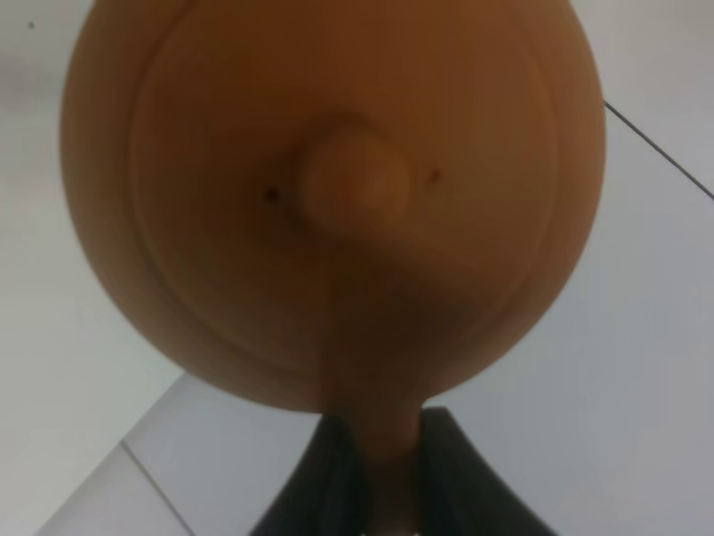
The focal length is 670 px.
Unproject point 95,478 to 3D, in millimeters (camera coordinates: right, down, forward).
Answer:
(-167, 132, 436)

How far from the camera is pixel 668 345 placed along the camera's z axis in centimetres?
41.9

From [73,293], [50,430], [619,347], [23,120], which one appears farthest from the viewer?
[619,347]

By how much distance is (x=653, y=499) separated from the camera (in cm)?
43.8

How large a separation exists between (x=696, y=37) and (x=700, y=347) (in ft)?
0.60

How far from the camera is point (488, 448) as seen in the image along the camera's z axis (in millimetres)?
438

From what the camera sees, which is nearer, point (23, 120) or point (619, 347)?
point (23, 120)

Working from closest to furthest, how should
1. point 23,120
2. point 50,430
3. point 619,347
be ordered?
point 23,120, point 50,430, point 619,347

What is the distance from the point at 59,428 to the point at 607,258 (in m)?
0.32

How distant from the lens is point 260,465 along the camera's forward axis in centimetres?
47.3

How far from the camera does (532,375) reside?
427 millimetres

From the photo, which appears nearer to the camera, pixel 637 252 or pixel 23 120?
pixel 23 120

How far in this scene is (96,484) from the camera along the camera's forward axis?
444 mm

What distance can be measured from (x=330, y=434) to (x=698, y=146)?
0.37m

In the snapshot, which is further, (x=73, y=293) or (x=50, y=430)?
(x=50, y=430)

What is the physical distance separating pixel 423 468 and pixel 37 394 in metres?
0.24

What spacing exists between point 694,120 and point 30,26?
365 millimetres

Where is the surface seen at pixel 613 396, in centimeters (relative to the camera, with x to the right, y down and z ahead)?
(16.2, 7.8, 42.7)

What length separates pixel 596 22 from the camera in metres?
0.39

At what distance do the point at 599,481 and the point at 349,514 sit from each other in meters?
0.39

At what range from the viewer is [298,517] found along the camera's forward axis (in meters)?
0.08

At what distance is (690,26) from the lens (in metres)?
0.39

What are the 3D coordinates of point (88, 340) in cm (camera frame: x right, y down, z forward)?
(-11.2, 2.8, 28.5)
